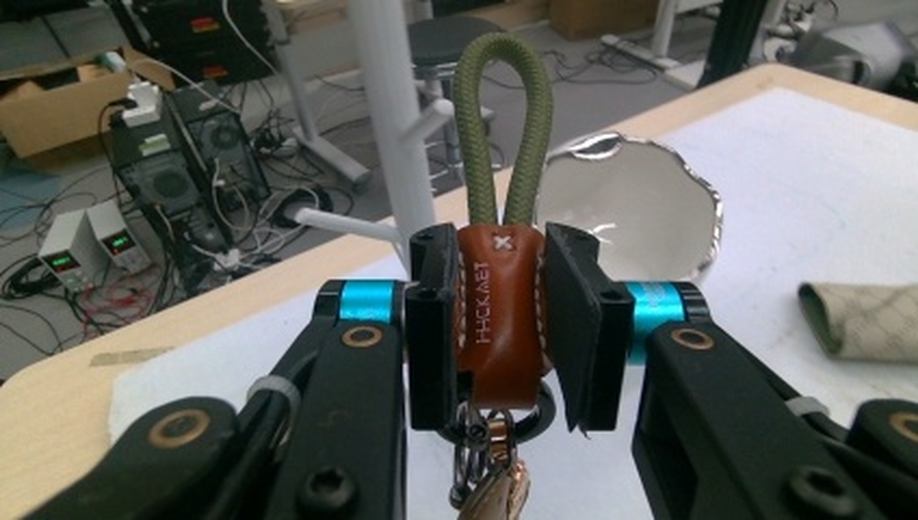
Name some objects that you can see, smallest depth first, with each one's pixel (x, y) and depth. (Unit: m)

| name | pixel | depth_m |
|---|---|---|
| white metal stand | [399, 128] | 0.187 |
| beige cloth | [849, 321] | 0.305 |
| white bowl | [652, 217] | 0.348 |
| black electronic equipment | [159, 163] | 1.197 |
| white power supply | [70, 248] | 1.266 |
| white power supply | [109, 228] | 1.328 |
| black electronic equipment | [215, 131] | 1.437 |
| white metal stand | [306, 133] | 1.721 |
| cardboard box | [35, 122] | 1.818 |
| black electronic equipment | [202, 40] | 2.196 |
| white metal stand | [657, 55] | 2.251 |

